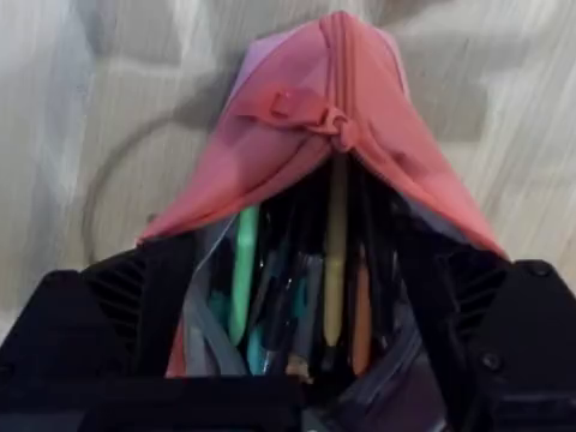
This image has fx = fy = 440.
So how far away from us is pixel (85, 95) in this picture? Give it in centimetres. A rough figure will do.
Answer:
24 centimetres.
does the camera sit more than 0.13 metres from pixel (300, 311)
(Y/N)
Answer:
Y.
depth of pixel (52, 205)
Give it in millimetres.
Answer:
260 millimetres.
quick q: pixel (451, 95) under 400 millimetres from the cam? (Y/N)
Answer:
Y.
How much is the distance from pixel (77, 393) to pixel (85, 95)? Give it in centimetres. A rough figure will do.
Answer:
18 centimetres.
